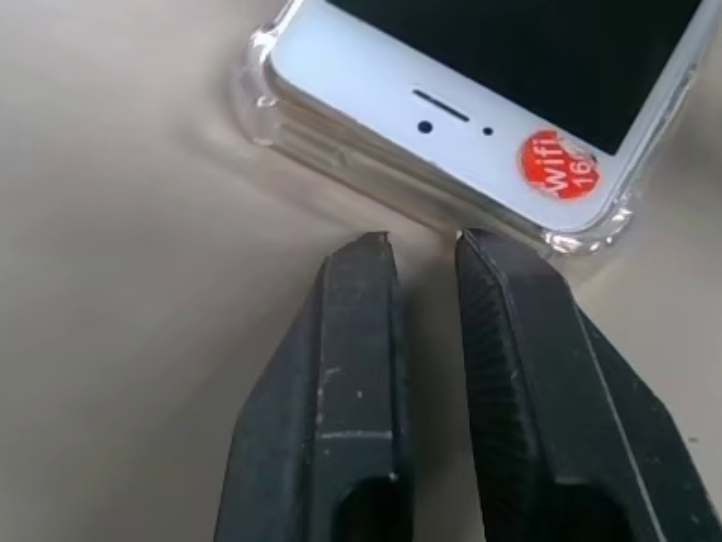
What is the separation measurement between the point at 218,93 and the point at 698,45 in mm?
77

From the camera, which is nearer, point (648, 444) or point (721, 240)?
point (648, 444)

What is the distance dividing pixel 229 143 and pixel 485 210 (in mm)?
40

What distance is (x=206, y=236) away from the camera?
104 mm

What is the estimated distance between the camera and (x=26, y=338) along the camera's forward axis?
0.09 metres

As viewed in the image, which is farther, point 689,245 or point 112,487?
point 689,245

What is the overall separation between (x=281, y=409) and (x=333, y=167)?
51 millimetres

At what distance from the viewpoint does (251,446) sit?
6.4 cm

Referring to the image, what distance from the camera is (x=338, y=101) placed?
0.10 m

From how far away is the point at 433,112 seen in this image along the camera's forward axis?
10.4 cm

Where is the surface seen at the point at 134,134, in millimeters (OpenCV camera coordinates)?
(-34, -20, 108)

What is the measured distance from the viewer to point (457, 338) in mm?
104

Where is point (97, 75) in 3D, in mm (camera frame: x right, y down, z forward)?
(-40, -30, 110)

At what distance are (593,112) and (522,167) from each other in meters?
0.02

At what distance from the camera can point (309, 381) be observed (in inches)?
2.68

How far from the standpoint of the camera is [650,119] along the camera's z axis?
10.8cm

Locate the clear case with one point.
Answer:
(266, 103)

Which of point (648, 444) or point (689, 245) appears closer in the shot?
point (648, 444)
